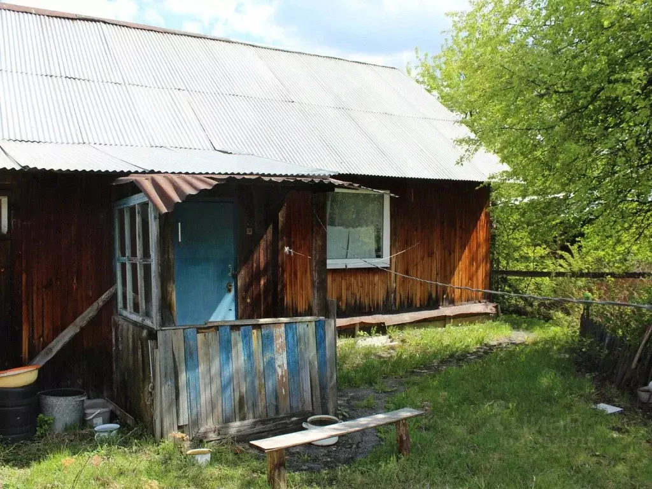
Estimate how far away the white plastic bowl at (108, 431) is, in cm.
576.6
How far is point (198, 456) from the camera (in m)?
5.082
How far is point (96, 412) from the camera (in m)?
6.223
